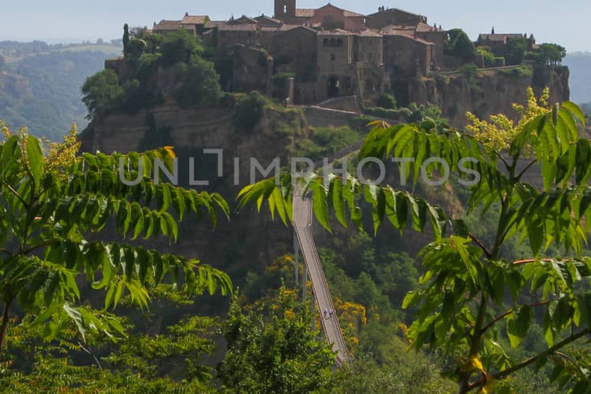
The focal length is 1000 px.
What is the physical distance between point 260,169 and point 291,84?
451 inches

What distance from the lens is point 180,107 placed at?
79.2 m

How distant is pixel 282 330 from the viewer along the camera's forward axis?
23.5m

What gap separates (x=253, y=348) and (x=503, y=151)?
17.9m

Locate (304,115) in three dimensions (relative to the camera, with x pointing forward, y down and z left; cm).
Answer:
(7579, -615, -72)

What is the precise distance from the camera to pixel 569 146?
501 centimetres

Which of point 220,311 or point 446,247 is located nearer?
point 446,247

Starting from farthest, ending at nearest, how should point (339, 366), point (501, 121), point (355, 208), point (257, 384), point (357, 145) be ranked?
point (357, 145) > point (339, 366) > point (257, 384) > point (501, 121) > point (355, 208)

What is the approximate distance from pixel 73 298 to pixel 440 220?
259 cm

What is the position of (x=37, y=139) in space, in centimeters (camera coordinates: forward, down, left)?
(649, -37, 167)

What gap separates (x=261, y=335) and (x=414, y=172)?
749 inches

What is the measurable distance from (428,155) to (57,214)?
221 centimetres

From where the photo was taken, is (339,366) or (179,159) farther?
(179,159)

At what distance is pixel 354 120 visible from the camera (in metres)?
74.7

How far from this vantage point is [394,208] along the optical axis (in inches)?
196

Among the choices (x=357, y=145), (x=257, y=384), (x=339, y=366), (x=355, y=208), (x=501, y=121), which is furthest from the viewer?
(x=357, y=145)

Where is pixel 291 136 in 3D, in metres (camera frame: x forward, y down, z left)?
(72.65, -4.41, 0.28)

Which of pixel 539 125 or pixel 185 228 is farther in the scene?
pixel 185 228

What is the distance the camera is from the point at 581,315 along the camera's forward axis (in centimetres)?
487

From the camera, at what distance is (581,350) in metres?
8.67

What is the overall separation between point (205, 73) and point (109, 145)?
952cm

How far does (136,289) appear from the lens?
20.7 ft

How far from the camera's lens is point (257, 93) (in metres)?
77.7
